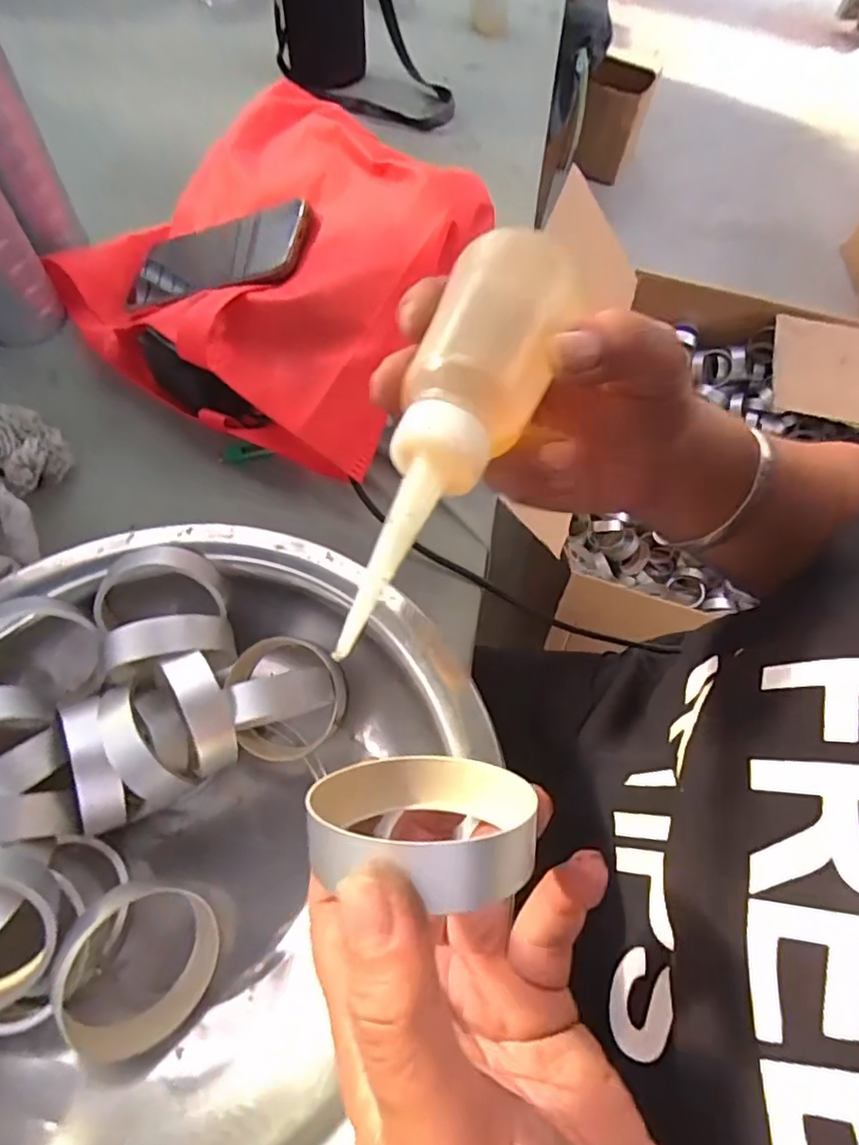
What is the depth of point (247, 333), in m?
0.407
